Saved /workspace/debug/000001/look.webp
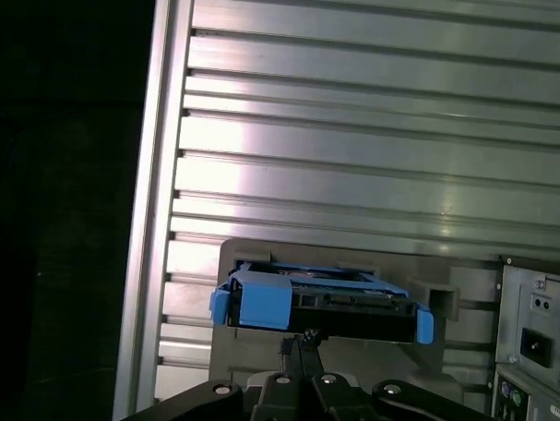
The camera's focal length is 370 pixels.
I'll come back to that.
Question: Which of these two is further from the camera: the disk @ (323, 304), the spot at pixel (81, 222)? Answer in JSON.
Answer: {"result": "spot at pixel (81, 222)"}

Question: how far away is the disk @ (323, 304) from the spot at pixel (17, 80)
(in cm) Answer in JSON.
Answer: {"result_cm": 137.3}

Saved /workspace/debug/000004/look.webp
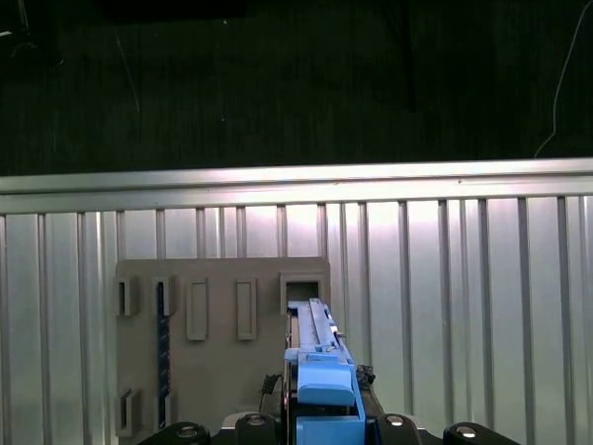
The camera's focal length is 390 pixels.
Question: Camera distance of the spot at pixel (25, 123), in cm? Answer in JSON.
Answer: {"result_cm": 121.7}

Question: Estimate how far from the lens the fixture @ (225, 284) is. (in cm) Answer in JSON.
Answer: {"result_cm": 36.8}

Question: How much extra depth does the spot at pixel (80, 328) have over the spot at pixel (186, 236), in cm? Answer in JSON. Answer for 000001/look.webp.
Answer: {"result_cm": 79.1}

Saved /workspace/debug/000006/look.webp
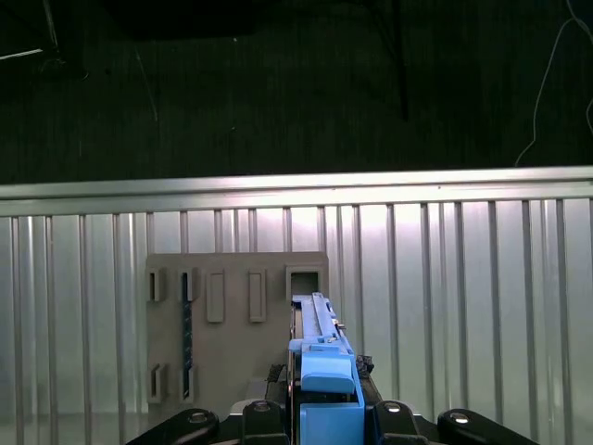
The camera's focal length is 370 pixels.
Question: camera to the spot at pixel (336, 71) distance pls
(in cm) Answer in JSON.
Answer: {"result_cm": 125.1}

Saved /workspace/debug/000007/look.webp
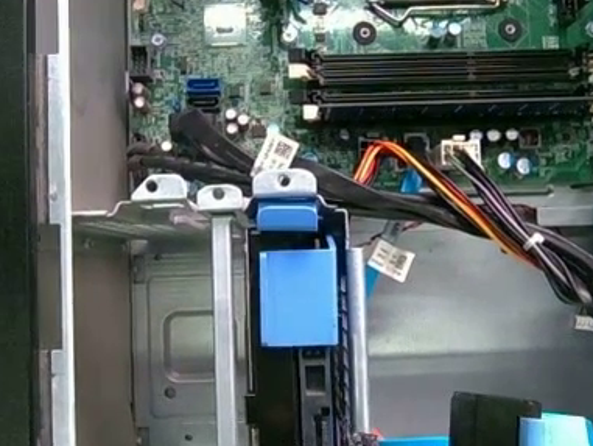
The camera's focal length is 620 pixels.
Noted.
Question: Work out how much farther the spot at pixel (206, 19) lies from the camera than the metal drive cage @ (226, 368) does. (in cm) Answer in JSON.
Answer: {"result_cm": 14.7}

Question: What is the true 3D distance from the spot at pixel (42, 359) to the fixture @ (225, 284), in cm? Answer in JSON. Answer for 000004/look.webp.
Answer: {"result_cm": 19.6}

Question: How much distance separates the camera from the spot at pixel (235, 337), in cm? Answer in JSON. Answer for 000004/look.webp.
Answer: {"result_cm": 36.6}

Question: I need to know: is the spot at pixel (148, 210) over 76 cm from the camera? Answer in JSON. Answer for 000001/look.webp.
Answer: {"result": false}

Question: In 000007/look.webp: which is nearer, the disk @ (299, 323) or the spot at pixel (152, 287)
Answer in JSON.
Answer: {"result": "disk @ (299, 323)"}

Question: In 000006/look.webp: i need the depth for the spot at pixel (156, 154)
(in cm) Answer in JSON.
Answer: {"result_cm": 125.3}

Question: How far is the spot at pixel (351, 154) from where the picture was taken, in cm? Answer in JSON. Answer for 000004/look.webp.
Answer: {"result_cm": 121.0}

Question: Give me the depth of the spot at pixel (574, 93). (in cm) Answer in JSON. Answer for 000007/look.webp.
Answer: {"result_cm": 30.7}

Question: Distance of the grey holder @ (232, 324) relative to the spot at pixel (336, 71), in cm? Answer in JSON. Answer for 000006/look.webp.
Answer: {"result_cm": 107.9}

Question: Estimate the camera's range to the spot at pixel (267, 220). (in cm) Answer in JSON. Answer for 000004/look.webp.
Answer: {"result_cm": 38.2}

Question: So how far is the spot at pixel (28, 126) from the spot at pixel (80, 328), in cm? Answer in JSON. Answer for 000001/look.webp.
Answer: {"result_cm": 66.2}

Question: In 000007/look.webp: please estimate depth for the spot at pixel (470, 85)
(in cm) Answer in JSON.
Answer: {"result_cm": 31.1}

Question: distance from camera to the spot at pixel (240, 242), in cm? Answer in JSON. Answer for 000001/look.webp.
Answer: {"result_cm": 34.2}

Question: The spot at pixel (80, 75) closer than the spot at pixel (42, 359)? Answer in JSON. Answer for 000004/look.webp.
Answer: {"result": false}

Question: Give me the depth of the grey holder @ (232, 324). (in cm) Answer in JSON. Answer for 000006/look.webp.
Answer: {"result_cm": 40.7}

